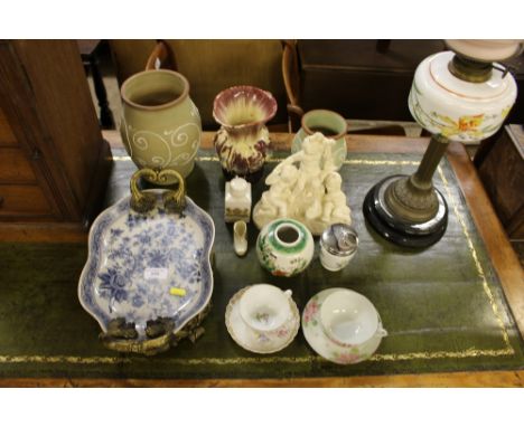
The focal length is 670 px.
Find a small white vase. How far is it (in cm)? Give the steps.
Location: (284, 247)
Edges: (278, 219), (292, 275)
Size in pixels = sqrt((292 - 278)**2 + (275 - 219)**2) = 58 px
Actual size ~ 9.8 cm
Distance = focal length * actual size / size in pixels = 670 * 9.8 / 58 = 113.2 cm
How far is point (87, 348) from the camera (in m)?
1.088
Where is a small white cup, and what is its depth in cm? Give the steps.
Location: (349, 319)
Edges: (323, 304), (384, 335)
Size in pixels = sqrt((384 - 323)**2 + (335 - 304)**2) = 68 px
Actual size ~ 11.6 cm
Distance = focal length * actual size / size in pixels = 670 * 11.6 / 68 = 114.3 cm
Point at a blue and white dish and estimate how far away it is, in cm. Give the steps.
Location: (148, 265)
Edges: (81, 302), (214, 228)
Size in pixels = sqrt((214 - 81)**2 + (302 - 228)**2) = 152 px
Actual size ~ 26.1 cm
Distance = focal length * actual size / size in pixels = 670 * 26.1 / 152 = 115.0 cm
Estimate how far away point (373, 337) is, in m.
1.075
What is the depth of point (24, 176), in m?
1.130
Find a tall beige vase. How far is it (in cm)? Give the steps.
Location: (160, 121)
Edges: (147, 70), (169, 182)
Size in pixels = sqrt((169 - 147)**2 + (182 - 70)**2) = 114 px
Actual size ~ 20.4 cm
Distance = focal length * actual size / size in pixels = 670 * 20.4 / 114 = 119.9 cm
